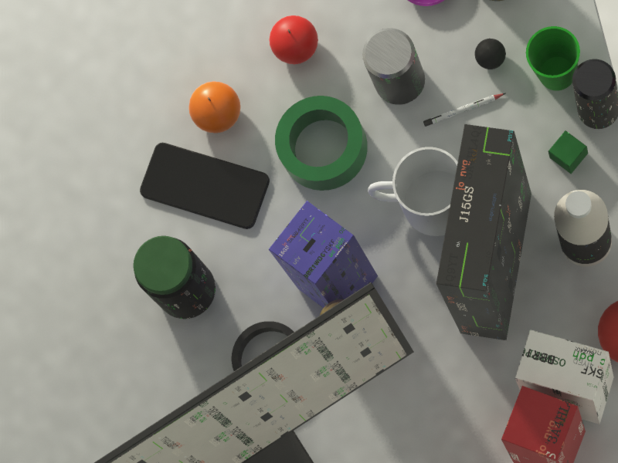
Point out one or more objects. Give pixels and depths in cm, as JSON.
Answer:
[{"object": "mug", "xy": [422, 188], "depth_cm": 312.1}, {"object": "box", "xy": [321, 257], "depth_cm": 289.5}]

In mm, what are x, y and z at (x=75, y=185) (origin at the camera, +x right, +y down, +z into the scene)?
(-306, -60, 3201)

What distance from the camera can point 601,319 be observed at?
2.993m

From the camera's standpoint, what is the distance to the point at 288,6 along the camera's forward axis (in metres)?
3.213

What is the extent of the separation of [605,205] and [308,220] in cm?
35.9

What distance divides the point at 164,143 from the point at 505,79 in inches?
17.75

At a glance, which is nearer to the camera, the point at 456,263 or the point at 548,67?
the point at 456,263

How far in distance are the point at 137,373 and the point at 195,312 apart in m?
0.110

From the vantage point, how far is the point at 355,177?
314.3cm

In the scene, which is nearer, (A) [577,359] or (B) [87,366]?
(A) [577,359]

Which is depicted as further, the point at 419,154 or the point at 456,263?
the point at 419,154

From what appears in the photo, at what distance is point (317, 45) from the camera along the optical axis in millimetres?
3165

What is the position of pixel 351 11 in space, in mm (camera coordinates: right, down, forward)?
(55, -287, 3198)

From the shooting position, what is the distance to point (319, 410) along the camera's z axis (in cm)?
292.6

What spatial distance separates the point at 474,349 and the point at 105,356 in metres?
0.475

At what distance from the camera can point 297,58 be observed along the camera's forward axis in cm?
315.1

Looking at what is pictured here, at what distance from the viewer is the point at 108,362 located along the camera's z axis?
3.136 m

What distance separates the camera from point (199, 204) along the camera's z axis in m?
3.159
